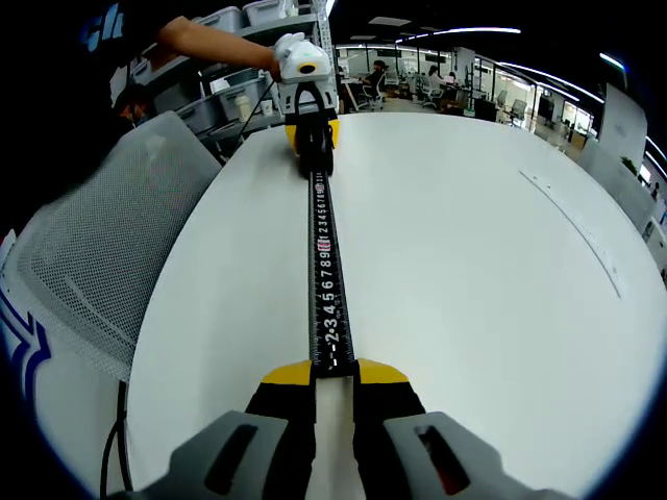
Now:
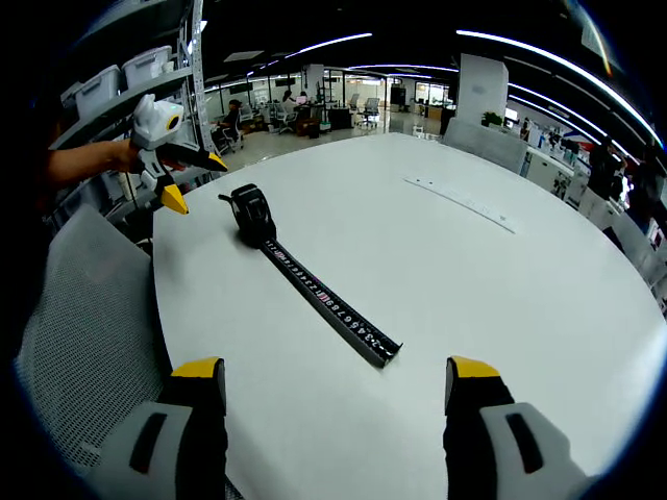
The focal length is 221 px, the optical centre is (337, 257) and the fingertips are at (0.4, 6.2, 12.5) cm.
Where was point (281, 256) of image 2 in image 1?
[320, 189]
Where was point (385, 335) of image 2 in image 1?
[348, 335]
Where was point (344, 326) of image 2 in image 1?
[313, 290]
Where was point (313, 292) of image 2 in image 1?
[317, 235]
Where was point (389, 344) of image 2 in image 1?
[344, 350]
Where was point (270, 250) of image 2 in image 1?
[314, 181]
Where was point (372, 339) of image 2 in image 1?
[332, 328]
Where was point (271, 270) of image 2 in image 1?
[302, 203]
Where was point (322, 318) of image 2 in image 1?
[307, 269]
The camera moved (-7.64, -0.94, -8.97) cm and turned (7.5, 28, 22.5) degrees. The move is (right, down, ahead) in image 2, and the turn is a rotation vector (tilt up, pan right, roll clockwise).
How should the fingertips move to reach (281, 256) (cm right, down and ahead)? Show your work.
Same point in image 1: (320, 189)
Lens distortion: small
With the camera's turn undone = (320, 189) rotated by (-7.5, -28, -22.5) degrees = (177, 246)
Disparity in x = 177 - 281 = -104 px
Pixels from centre = 177 - 337 = -160 px
Depth = (focal length * move right - pixels from centre * move ahead) / disparity = (221 * (-7.64) - (-160) * (-8.97)) / (-104) = (-1688.44 - 1435.2) / (-104) = -3123.64 / (-104) = 30.0 cm
Right of the camera: about -7.8 cm
Down from the camera: about 0.0 cm
From the fingertips = (right, down, depth) - fingertips = (-7.8, 0.0, 30.0) - (0.4, 6.2, 12.5) = (-8.2, -6.2, 17.5) cm
Between the fingers? no
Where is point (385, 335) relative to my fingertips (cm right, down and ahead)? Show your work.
Same point in image 1: (348, 335)
Lens distortion: small
With the camera's turn undone = (348, 335) rotated by (-7.5, -28, -22.5) degrees = (275, 387)
Disparity in x = 275 - 385 = -110 px
Pixels from centre = 275 - 337 = -62 px
Depth = (focal length * move right - pixels from centre * move ahead) / disparity = (221 * (-7.64) - (-62) * (-8.97)) / (-110) = (-1688.44 - 556.14) / (-110) = -2244.58 / (-110) = 20.4 cm
Right of the camera: about 4.7 cm
Down from the camera: about 7.8 cm
From the fingertips = (right, down, depth) - fingertips = (4.7, 7.8, 20.4) - (0.4, 6.2, 12.5) = (4.3, 1.6, 7.9) cm
Between the fingers? no
